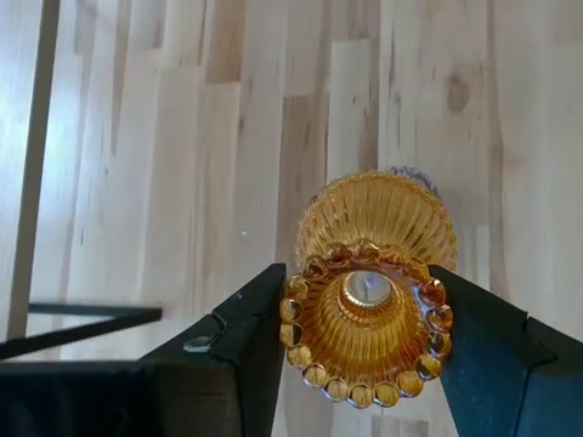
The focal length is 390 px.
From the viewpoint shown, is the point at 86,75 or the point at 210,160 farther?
the point at 86,75

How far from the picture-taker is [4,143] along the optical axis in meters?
0.259

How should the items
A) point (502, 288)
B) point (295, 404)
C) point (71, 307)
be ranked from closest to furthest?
point (502, 288) < point (295, 404) < point (71, 307)

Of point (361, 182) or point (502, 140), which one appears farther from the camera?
point (502, 140)

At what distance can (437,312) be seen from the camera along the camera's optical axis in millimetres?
82

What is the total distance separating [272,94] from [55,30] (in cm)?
17.0

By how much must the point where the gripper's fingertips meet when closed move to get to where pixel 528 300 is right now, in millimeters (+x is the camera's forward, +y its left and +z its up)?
(172, -160, -42)

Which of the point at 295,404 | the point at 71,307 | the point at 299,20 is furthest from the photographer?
the point at 71,307

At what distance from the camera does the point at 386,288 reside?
0.091 metres

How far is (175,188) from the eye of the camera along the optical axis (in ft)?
1.272

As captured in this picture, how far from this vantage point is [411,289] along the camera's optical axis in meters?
0.086

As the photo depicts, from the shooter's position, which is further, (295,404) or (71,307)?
(71,307)

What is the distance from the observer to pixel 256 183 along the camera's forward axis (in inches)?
14.26

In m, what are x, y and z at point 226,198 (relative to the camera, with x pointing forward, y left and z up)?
(0.369, 0.059, 0.018)

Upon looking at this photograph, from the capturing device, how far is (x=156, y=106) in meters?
0.408

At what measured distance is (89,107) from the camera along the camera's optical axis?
17.04 inches

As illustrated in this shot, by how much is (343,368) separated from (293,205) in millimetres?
265

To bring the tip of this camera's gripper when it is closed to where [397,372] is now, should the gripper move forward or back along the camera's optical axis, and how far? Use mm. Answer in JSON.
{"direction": "back", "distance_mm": 24}

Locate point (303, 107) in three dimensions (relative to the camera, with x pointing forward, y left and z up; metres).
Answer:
(0.358, -0.011, 0.101)

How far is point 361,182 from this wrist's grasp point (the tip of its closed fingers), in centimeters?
5.9

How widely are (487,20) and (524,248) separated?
0.192 m

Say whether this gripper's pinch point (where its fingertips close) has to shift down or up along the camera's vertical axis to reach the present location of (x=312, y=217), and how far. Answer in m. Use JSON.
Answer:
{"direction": "up", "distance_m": 0.020}

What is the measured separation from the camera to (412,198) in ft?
0.492

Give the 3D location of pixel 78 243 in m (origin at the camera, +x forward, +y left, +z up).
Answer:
(0.414, 0.216, -0.025)

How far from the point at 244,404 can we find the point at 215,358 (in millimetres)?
12

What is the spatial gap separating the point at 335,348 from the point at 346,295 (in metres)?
0.013

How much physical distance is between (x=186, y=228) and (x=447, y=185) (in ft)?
0.780
